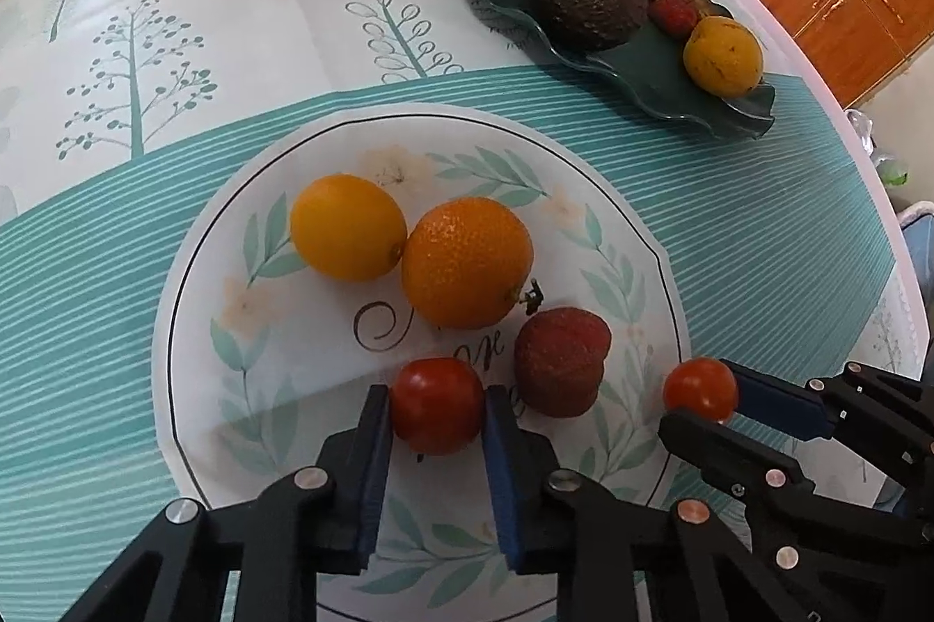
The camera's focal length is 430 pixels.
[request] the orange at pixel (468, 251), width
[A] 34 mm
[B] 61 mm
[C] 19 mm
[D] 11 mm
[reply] A
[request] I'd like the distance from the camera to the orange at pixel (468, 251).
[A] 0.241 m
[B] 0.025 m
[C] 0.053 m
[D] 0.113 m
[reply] D
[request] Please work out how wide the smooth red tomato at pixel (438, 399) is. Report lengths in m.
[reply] 0.026 m
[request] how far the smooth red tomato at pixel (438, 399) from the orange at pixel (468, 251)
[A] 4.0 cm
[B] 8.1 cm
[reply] A
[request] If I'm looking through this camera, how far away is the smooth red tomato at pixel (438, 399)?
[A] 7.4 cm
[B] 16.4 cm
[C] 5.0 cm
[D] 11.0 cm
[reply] D
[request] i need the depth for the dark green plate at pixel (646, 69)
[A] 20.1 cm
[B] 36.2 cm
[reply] A
